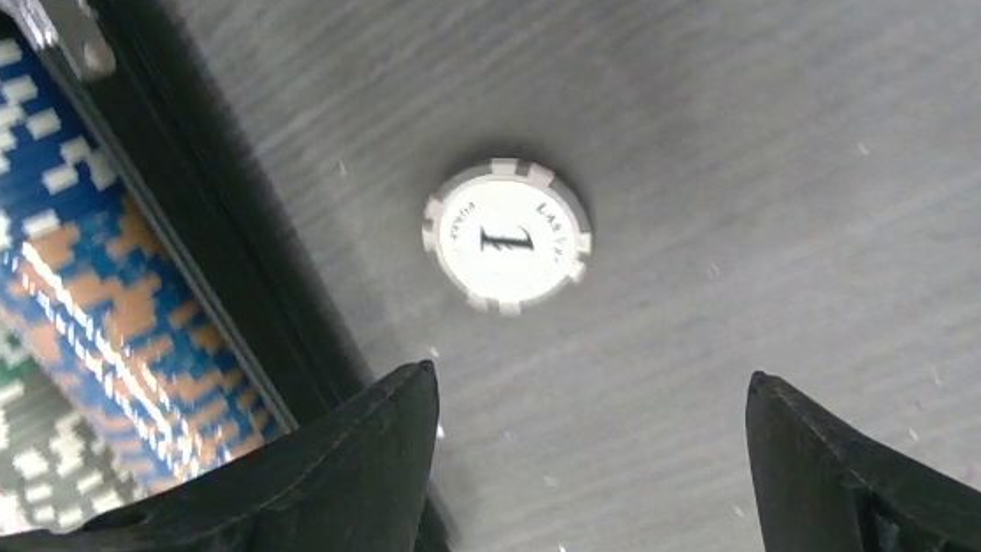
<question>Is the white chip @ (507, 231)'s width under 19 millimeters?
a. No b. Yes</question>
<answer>a</answer>
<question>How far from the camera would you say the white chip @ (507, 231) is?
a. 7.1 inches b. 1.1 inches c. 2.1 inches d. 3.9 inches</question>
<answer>a</answer>
